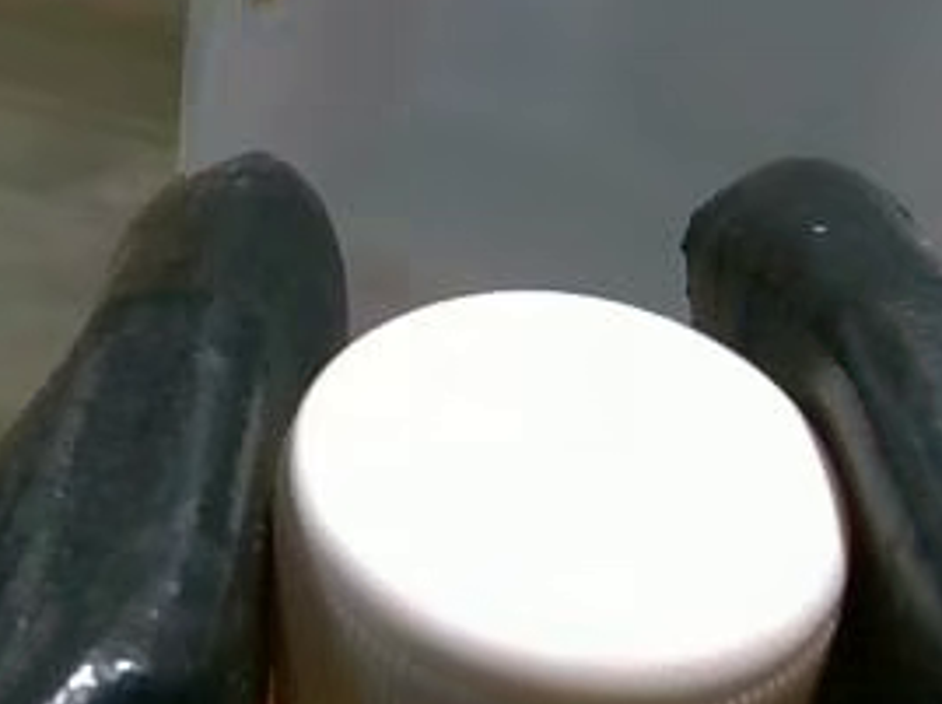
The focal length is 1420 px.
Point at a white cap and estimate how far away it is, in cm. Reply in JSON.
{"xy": [562, 544], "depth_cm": 6.5}
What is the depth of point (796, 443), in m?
0.070
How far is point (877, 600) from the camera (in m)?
0.064
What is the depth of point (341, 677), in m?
0.065
